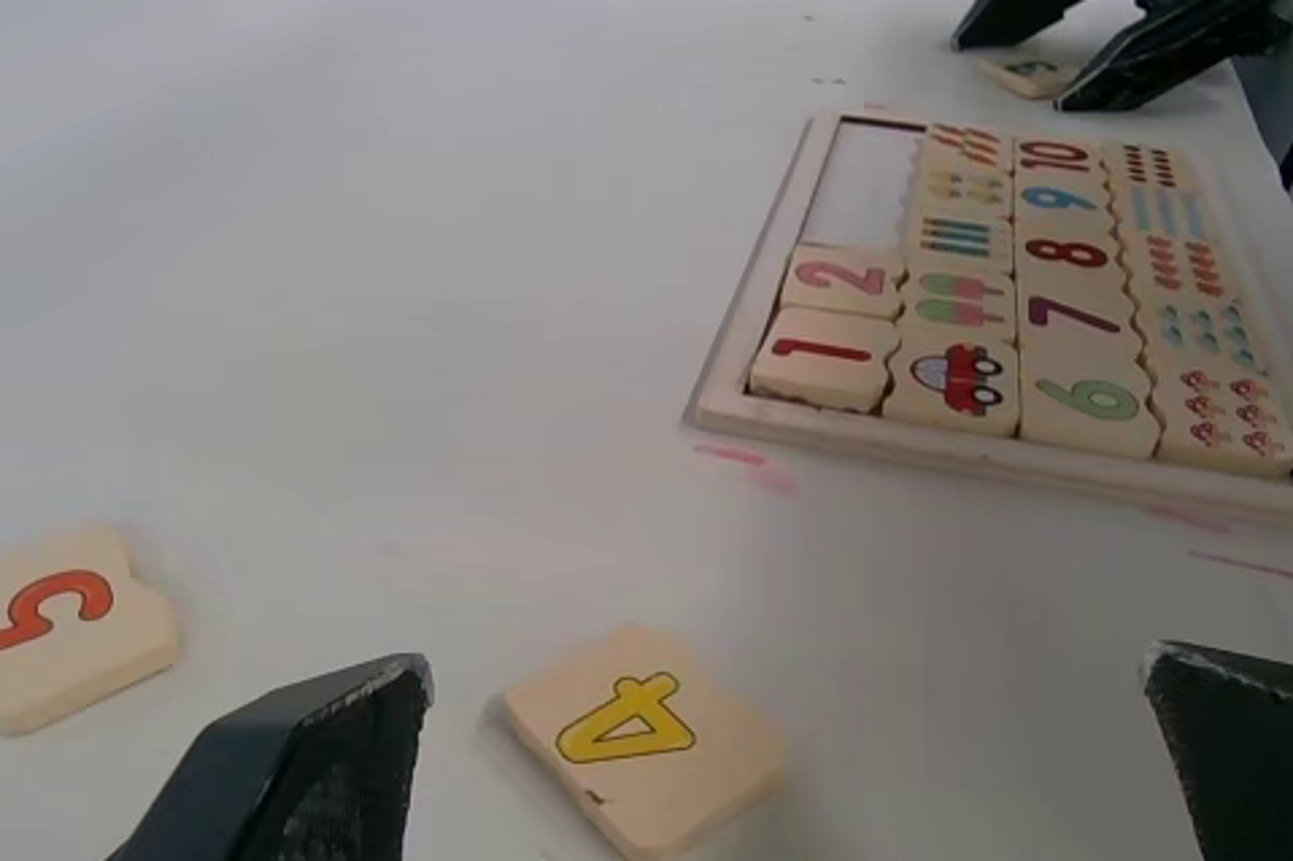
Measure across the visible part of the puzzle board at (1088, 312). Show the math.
Physical size ≈ 12.7 cm
Endpoints: (751, 261), (1277, 341)
Size in the image = √((1277 − 751)² + (341 − 261)²) = 532 px
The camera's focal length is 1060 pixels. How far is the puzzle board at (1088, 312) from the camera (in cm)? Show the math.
Depth = focal length × physical size / size in the image = 1060 × 12.7 / 532 = 25.3 cm
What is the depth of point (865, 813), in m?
0.148
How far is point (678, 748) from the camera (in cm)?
15.3
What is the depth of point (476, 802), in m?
0.146
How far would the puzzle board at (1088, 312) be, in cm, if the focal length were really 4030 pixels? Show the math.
Depth = focal length × physical size / size in the image = 4030 × 12.7 / 532 = 96.2 cm
